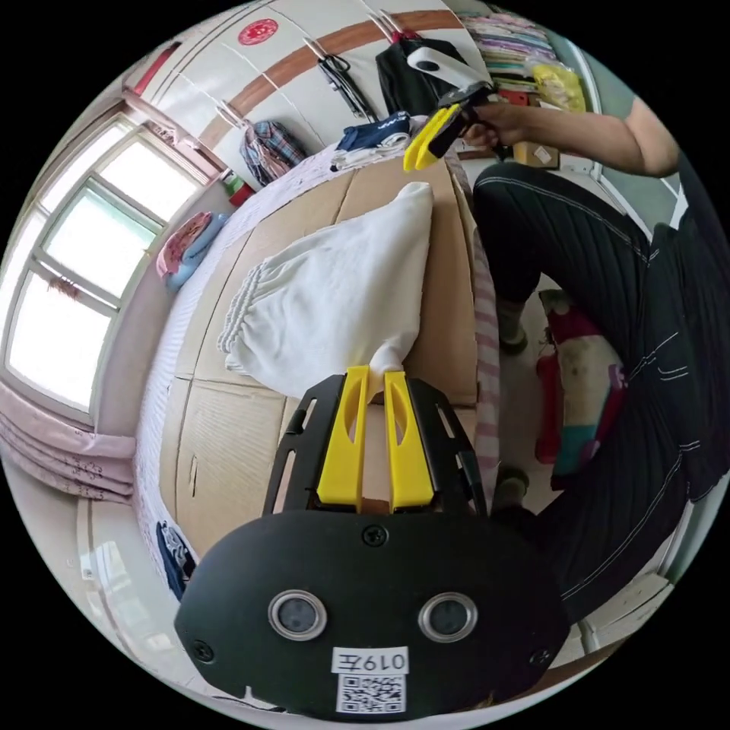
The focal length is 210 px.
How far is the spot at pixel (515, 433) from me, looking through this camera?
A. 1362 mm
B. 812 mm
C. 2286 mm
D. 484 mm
B. 812 mm
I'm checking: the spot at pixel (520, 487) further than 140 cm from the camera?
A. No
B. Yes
A. No
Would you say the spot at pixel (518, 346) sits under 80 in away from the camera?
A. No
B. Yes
B. Yes
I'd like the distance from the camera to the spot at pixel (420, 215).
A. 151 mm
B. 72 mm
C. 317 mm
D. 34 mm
C. 317 mm
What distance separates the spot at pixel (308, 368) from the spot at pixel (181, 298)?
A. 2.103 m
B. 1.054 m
A. 2.103 m
